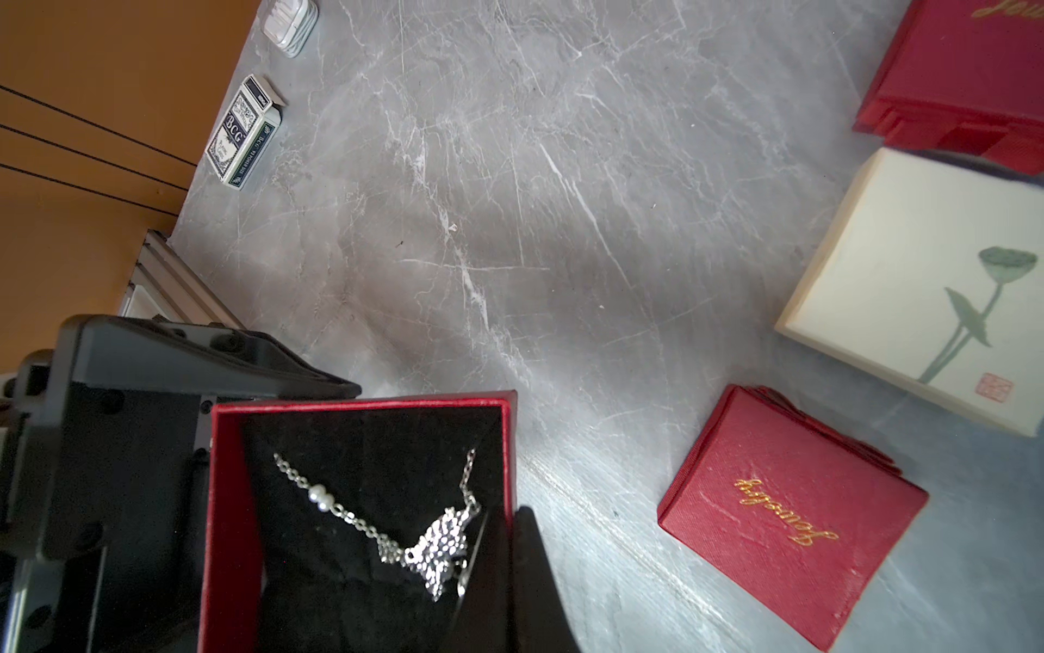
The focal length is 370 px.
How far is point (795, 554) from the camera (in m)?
0.18
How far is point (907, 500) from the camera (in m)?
0.17
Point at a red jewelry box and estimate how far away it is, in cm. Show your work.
Position in the image: (788, 501)
Edge pixels: (735, 582), (835, 431)
Size in the image = sqrt((835 - 735)^2 + (582 - 431)^2) = 181 px
Physical size ≈ 8.7 cm
Distance = focal length * physical size / size in the image = 370 * 8.7 / 181 = 17.8 cm
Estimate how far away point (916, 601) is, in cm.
17.6
